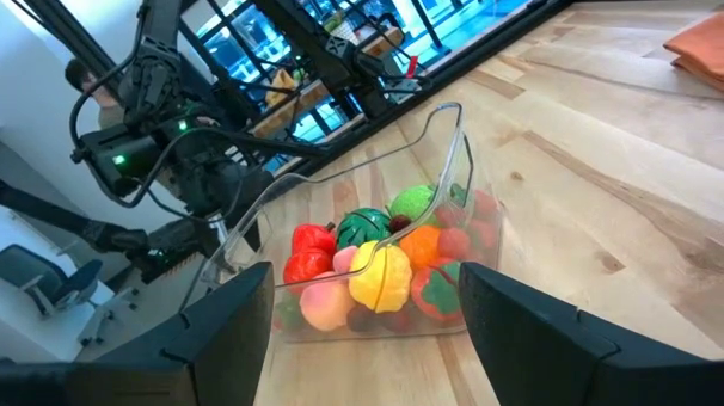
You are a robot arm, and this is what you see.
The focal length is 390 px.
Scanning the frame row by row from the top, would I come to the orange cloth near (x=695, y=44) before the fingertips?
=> yes
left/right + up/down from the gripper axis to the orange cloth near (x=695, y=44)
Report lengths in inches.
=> right 11.6 inches, up 3.0 inches
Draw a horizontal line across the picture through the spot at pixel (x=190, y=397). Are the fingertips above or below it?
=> above
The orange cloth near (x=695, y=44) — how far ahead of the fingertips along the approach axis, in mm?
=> 268 millimeters
